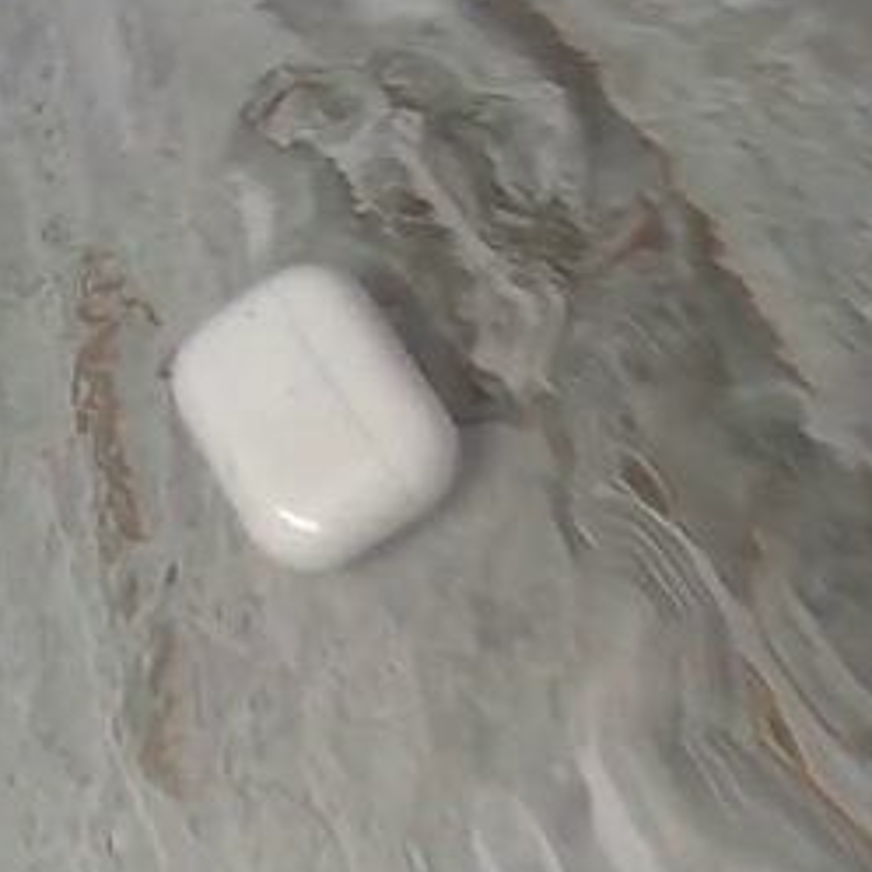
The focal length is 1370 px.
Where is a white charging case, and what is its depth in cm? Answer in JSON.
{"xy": [316, 425], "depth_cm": 26.0}
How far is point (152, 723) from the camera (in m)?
0.267
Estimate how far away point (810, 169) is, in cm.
27.6
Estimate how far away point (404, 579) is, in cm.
26.6
